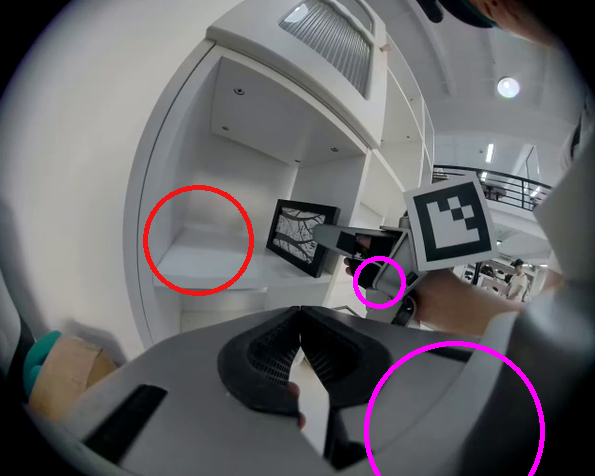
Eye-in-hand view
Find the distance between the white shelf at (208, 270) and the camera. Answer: 14.1 centimeters.
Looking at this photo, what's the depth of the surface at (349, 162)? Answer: 25.0 centimeters.
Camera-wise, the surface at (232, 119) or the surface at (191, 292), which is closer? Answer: The surface at (232, 119).
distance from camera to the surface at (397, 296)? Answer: 9.7 centimeters.
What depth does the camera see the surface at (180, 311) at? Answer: 27.8 centimeters.
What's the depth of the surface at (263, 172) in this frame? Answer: 36.2 centimeters.
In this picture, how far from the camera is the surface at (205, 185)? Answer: 29.3 centimeters.
